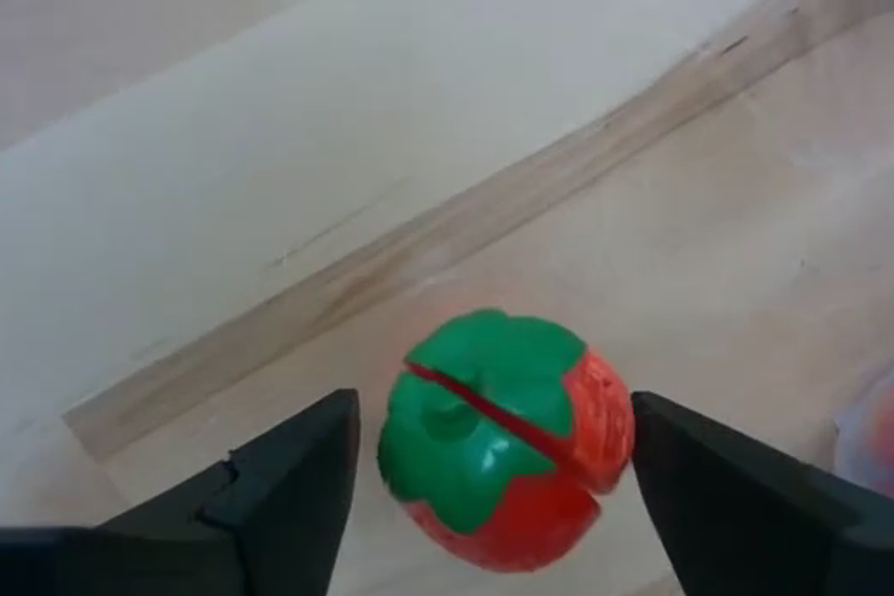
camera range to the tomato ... 3.3 inches
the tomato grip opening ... 1.5 inches
